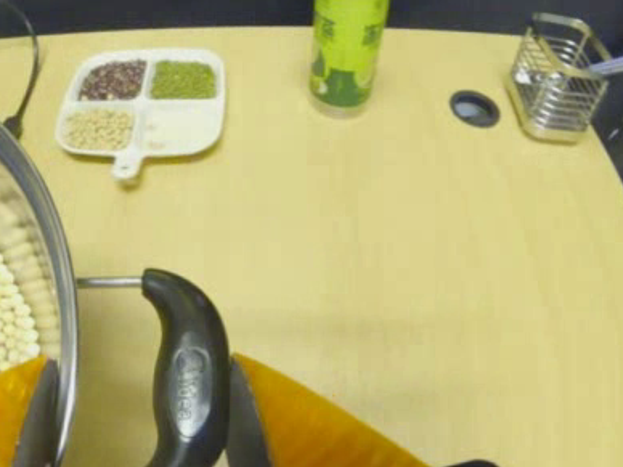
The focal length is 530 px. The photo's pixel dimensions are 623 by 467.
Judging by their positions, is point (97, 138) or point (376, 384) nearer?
point (376, 384)

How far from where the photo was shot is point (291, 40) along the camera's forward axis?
0.572m

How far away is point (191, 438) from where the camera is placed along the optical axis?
124 millimetres

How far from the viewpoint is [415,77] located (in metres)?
0.550

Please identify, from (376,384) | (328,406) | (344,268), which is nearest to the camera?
(328,406)

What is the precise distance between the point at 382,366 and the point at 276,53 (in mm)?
399

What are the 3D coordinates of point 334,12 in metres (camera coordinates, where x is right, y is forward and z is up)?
(0.030, 0.396, 0.203)

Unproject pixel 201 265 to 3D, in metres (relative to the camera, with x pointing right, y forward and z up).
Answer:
(-0.083, 0.392, -0.029)

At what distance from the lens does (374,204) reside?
44.0 centimetres

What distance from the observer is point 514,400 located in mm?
345

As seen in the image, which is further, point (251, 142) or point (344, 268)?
point (251, 142)

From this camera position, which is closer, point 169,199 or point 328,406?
point 328,406

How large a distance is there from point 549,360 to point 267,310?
0.751 feet

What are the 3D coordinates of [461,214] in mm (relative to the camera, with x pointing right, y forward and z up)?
(133, 442, 15)

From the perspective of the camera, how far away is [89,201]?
0.413 m

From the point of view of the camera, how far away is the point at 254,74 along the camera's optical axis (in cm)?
53.1

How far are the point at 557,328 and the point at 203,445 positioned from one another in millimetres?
345

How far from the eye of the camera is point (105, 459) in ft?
0.925

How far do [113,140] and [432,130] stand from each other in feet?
1.020

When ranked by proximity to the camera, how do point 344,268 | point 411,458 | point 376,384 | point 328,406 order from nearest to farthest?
point 411,458, point 328,406, point 376,384, point 344,268

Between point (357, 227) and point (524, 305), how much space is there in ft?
0.523

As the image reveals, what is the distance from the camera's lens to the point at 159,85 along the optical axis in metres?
0.486

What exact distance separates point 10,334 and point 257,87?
40.9cm
